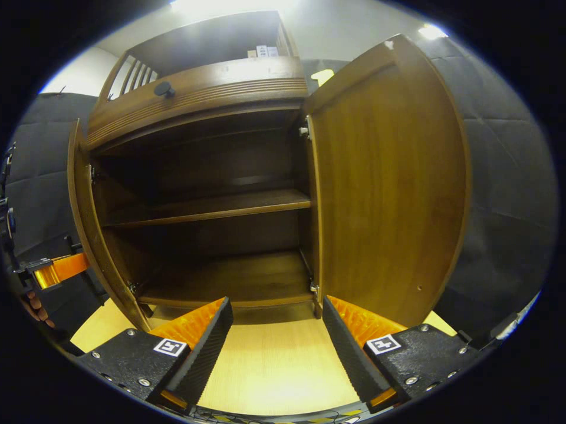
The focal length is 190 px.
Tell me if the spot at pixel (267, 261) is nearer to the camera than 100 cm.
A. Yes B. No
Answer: A. Yes
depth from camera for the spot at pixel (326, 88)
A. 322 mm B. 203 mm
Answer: B. 203 mm
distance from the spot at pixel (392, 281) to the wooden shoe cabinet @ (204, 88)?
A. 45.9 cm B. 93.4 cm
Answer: A. 45.9 cm
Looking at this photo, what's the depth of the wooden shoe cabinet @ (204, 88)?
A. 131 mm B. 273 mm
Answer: B. 273 mm
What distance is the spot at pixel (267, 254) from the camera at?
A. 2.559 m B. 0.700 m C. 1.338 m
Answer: B. 0.700 m
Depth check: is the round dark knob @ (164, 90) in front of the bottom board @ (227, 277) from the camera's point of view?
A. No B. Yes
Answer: B. Yes
